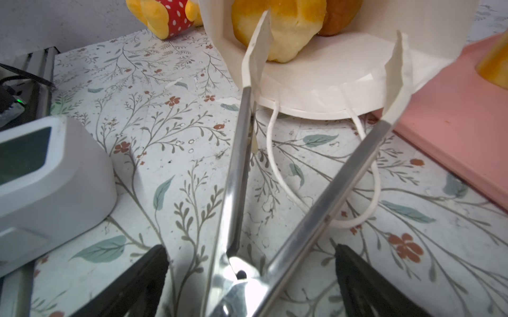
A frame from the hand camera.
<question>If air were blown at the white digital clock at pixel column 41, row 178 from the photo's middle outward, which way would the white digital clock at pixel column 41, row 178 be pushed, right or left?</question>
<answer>left</answer>
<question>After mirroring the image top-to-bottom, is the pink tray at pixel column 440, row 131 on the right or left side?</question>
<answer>right</answer>
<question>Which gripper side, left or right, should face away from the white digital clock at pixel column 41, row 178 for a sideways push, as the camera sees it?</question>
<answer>right</answer>
